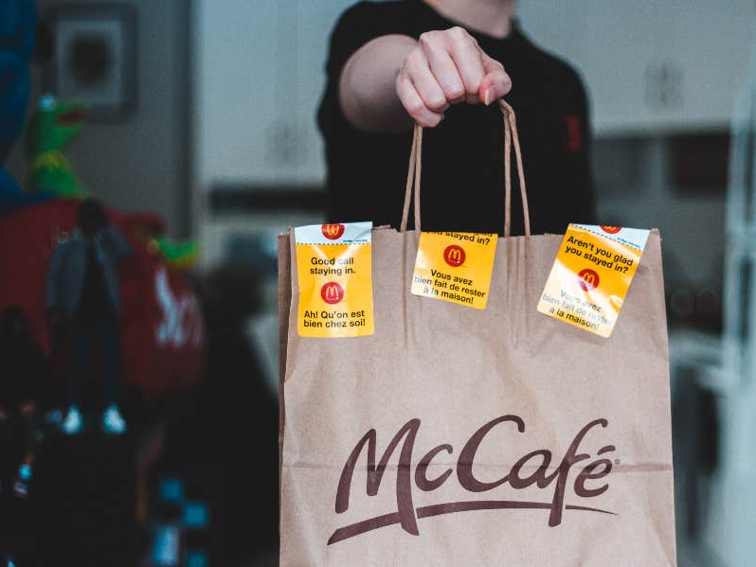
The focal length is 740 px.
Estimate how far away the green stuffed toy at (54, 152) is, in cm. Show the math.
Edge pixels: (53, 95), (57, 196)
Real size ≈ 17.4 cm
Apparent size = √((57 - 53)² + (196 - 95)²) = 101 px
Distance = focal length · real size / apparent size = 740 · 17.4 / 101 = 127.5 cm
